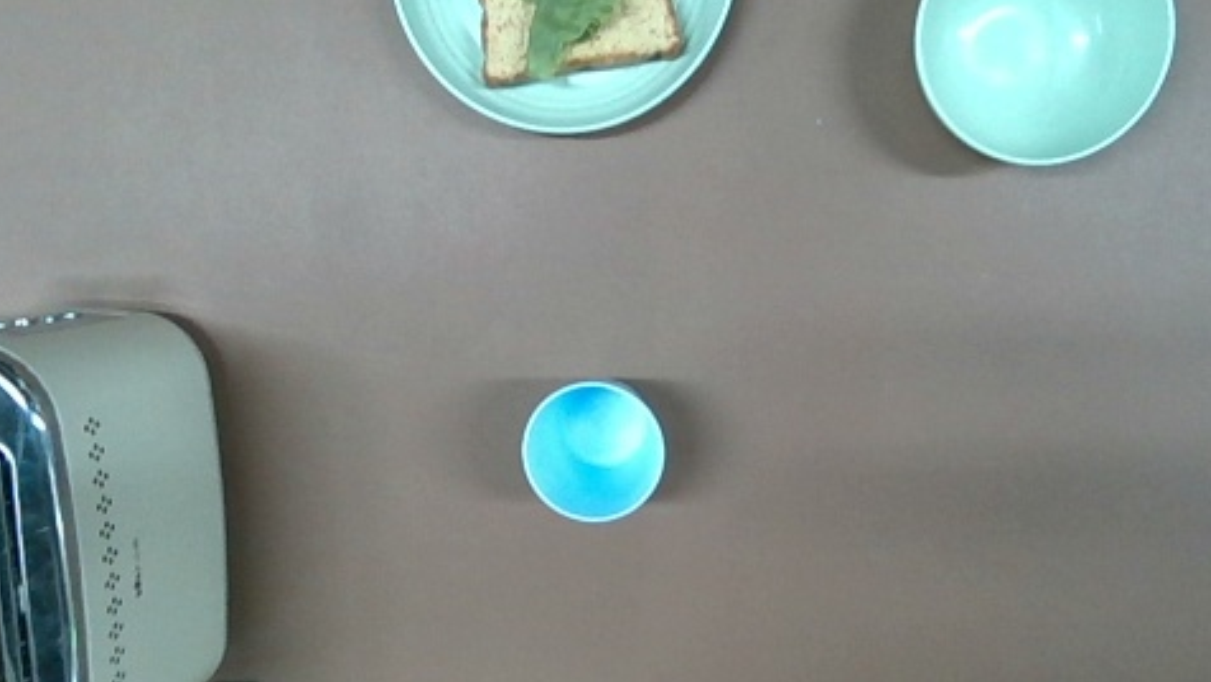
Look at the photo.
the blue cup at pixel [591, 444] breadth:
8.4 centimeters.
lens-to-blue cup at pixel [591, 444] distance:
61.5 centimeters.
